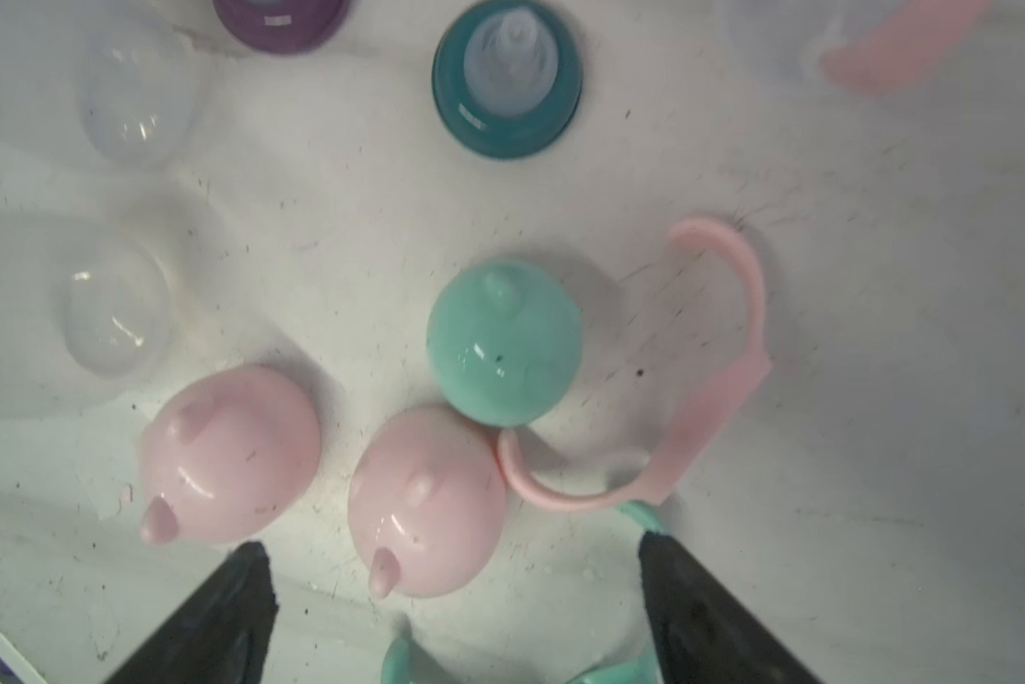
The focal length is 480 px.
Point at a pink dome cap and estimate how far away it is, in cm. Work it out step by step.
Location: (427, 501)
Opposite edges: (347, 522), (504, 481)
Size in the image = √((504 - 347)² + (522 - 481)²) = 162 px
Actual size ≈ 6.4 cm
Distance = focal length × actual size / size in the image = 480 × 6.4 / 162 = 19.0 cm
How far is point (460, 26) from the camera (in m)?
0.21
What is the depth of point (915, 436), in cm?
21.4
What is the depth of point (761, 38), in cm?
22.5
